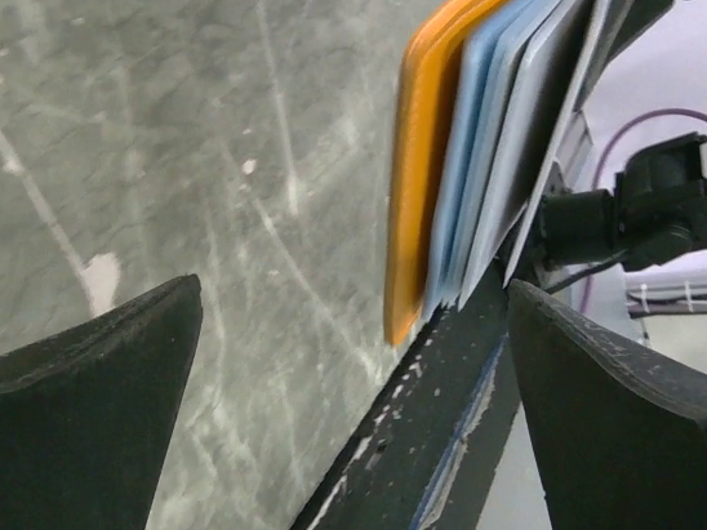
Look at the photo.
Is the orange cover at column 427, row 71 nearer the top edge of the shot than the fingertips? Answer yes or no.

yes

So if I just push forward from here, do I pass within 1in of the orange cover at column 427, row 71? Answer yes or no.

no

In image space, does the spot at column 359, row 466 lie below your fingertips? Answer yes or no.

yes

